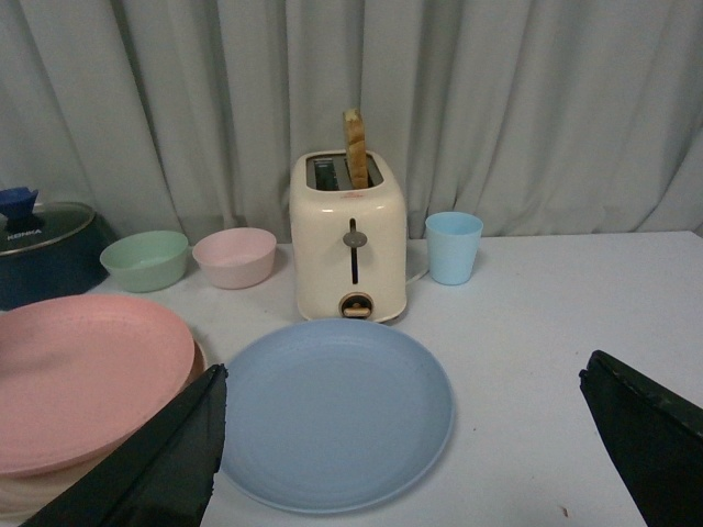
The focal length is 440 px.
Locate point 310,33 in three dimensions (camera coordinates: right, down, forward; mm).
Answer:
(-52, -293, 540)

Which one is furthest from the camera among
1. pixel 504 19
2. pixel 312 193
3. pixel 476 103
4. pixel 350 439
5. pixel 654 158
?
pixel 654 158

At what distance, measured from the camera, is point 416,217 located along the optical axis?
0.695 meters

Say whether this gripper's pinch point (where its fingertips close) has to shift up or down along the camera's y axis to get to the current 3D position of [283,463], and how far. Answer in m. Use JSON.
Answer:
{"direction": "down", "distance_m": 0.143}

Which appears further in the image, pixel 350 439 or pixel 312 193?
pixel 312 193

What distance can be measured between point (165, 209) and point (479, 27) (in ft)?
1.653

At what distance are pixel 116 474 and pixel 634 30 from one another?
704mm

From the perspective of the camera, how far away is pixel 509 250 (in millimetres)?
693

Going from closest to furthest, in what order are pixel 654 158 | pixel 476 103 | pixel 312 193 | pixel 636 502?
1. pixel 636 502
2. pixel 312 193
3. pixel 476 103
4. pixel 654 158

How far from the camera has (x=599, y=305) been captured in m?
0.565

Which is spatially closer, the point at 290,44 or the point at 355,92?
the point at 290,44

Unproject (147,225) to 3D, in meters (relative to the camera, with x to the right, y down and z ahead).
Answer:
(-0.320, -0.068, 0.682)

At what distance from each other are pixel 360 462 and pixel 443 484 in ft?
0.228

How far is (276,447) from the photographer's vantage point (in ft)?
1.259

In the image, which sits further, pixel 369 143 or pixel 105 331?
pixel 369 143

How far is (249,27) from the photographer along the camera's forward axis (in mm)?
532

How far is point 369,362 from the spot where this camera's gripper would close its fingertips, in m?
0.380

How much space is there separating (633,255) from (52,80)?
852mm

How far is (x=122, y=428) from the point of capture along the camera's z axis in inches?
15.80

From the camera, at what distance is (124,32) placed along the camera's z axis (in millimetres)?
546

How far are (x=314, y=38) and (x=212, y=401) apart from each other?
0.557 meters

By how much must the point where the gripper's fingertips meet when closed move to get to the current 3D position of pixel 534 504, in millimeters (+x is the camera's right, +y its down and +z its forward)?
(136, 163, 240)

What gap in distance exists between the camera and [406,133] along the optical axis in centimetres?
60.1

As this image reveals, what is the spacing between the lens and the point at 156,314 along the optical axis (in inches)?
19.86

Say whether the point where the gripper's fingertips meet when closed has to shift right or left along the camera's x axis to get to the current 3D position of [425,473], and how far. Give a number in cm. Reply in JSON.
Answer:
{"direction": "right", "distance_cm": 5.0}

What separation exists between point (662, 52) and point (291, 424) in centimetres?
64.8

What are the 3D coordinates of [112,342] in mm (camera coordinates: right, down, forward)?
(-275, 84, 500)
